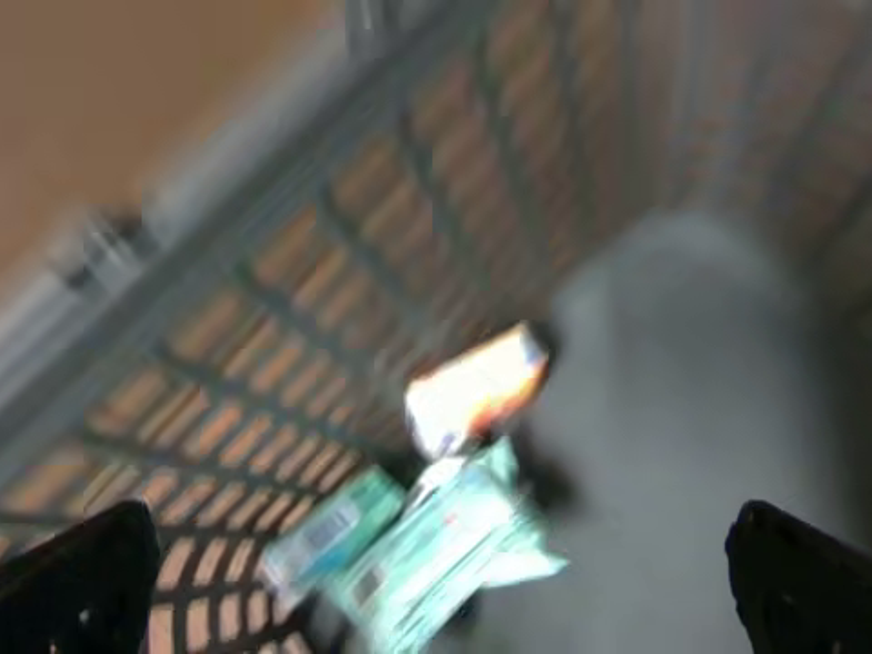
Are the gripper and the orange-and-white packet seen at [478, 389] aligned to within 2 inches?
No.
Distance of the green packet seen at [433, 535] from the gripper fingertips? Round it. Reply in plain English.
9 inches away.
How far ahead, along the approach direction, is the orange-and-white packet seen at [478, 389] from the gripper fingers? Round it. Reply in plain English.
Looks like 8 inches.
